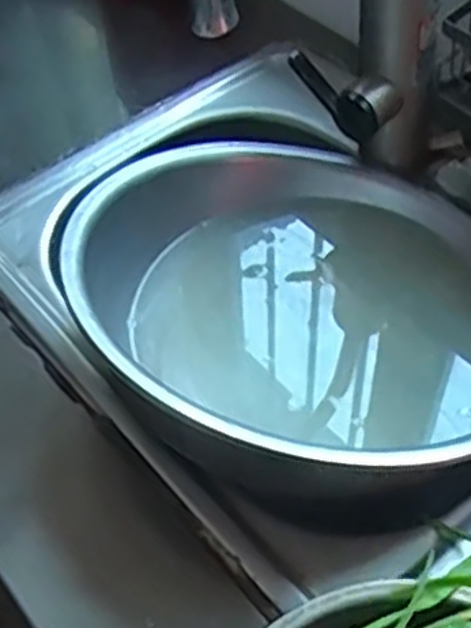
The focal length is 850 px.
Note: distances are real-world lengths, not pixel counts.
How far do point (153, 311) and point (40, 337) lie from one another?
0.291ft

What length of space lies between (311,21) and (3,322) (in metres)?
0.46

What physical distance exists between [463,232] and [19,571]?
1.382ft

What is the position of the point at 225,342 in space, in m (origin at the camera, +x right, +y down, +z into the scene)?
(-0.008, 0.022, 0.641)

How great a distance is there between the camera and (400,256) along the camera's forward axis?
672mm

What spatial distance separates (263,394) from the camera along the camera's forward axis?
0.62 meters

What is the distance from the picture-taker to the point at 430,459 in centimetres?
46.9

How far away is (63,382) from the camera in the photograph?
0.63 m

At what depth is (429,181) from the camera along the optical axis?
71.8 cm

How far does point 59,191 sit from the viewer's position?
29.17 inches

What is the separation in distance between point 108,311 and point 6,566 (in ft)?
0.65

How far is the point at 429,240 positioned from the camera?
0.68 metres

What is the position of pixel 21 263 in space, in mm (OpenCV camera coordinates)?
(-179, -42, 706)

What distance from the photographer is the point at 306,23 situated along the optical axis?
2.875ft

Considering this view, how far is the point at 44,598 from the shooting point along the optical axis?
0.60 metres

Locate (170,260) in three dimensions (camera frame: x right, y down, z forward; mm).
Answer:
(-52, -42, 674)
